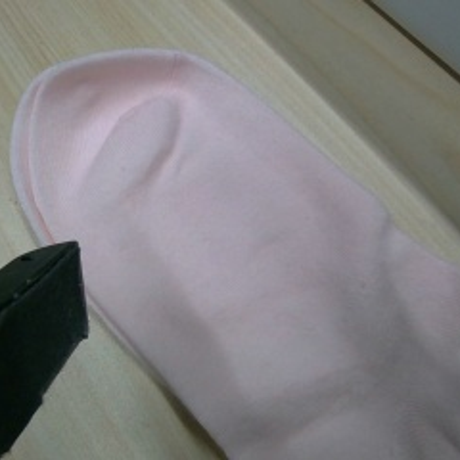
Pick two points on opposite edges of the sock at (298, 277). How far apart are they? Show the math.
Actual size ≈ 8.6 cm
Edge pixels: (193, 412), (366, 192)
Size in pixels = √((366 - 193)² + (412 - 192)²) = 280 px
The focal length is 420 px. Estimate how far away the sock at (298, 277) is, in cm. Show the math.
Depth = focal length × actual size / size in pixels = 420 × 8.6 / 280 = 12.9 cm
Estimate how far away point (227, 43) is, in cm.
16.1
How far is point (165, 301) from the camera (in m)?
0.128
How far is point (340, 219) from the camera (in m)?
0.135
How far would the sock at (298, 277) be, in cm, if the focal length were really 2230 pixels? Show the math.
Depth = focal length × actual size / size in pixels = 2230 × 8.6 / 280 = 68.5 cm
